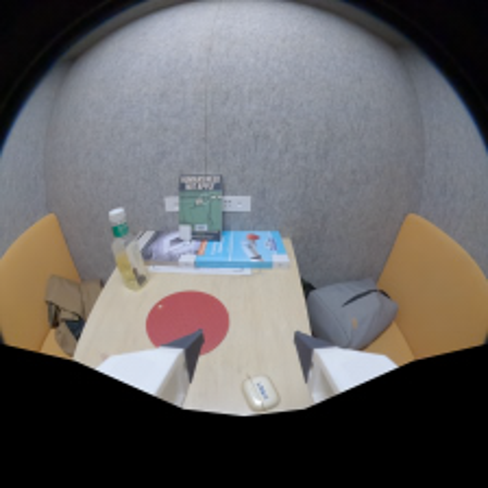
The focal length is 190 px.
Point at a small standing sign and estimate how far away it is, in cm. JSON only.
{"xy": [201, 205], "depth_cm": 57.5}
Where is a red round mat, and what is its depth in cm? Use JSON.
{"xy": [188, 321], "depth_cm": 35.0}
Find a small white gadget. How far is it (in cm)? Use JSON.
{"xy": [260, 391], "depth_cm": 21.3}
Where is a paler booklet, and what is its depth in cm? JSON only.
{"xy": [166, 247], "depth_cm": 56.3}
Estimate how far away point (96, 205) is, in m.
0.600
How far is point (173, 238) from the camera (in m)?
0.611
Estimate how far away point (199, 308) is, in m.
0.382
